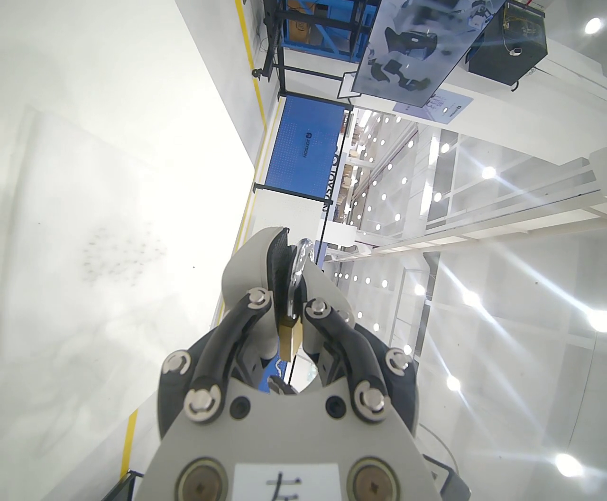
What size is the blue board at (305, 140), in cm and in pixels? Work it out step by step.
True span ≈ 145.2 cm
Edge pixels: (294, 191), (315, 100)
Apparent span = sqrt((315 - 294)^2 + (191 - 100)^2) = 93 px
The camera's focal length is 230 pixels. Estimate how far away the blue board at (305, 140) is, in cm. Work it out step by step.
Distance = focal length * true span / apparent span = 230 * 145.2 / 93 = 359.1 cm
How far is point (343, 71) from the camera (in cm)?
279.5
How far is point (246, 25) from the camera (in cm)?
178.6
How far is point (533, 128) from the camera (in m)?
2.731
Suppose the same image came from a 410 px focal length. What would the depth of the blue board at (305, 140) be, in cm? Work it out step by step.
Distance = focal length * true span / apparent span = 410 * 145.2 / 93 = 640.1 cm
